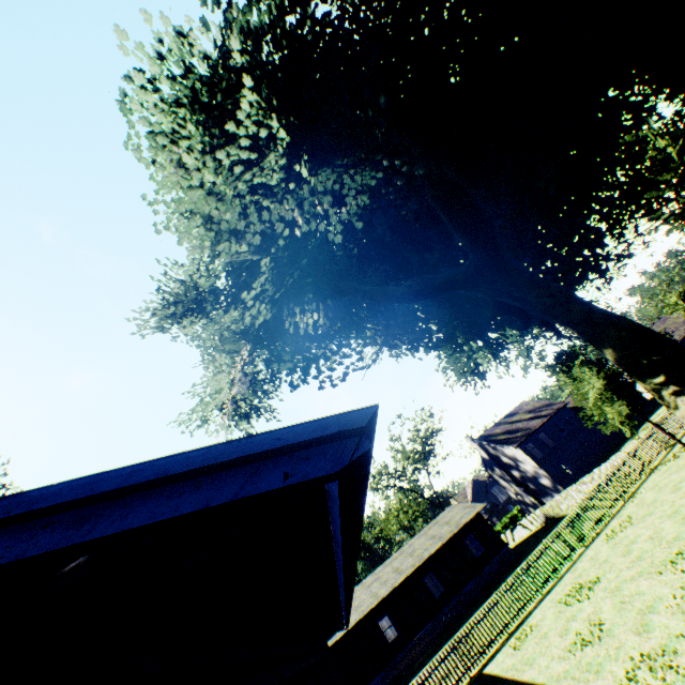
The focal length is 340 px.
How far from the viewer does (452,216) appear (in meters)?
16.5

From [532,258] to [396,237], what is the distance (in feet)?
38.6

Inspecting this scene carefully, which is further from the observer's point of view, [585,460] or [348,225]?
[585,460]

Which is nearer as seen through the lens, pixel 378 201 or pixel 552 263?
pixel 378 201

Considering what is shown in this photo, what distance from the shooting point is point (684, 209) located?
8422mm

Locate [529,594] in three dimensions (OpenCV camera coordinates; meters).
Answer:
(9.82, 13.25, 18.00)

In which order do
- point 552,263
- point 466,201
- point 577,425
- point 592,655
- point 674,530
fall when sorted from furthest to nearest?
point 577,425, point 552,263, point 466,201, point 674,530, point 592,655

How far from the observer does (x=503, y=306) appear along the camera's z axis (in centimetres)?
2536

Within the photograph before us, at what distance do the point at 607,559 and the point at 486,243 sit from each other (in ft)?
48.0

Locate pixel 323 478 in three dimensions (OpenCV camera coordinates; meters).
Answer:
(-0.08, 0.56, 1.42)

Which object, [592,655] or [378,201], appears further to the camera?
[378,201]

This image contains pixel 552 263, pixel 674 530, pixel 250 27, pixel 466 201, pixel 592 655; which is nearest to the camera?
pixel 592 655

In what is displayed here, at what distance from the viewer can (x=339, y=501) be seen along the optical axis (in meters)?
1.70

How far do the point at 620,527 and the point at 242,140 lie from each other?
22594 mm

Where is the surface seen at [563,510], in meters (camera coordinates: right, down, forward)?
(19.85, 15.05, 30.77)

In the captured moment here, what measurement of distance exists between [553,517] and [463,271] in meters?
27.6

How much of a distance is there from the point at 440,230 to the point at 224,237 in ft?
42.5

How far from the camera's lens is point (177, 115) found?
44.9 feet

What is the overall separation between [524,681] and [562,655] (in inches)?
61.6

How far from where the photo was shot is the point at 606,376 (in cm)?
2050

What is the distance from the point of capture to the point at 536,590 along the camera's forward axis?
651 inches

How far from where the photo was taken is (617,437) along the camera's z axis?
4284cm

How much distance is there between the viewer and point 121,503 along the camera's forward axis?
1.32 meters
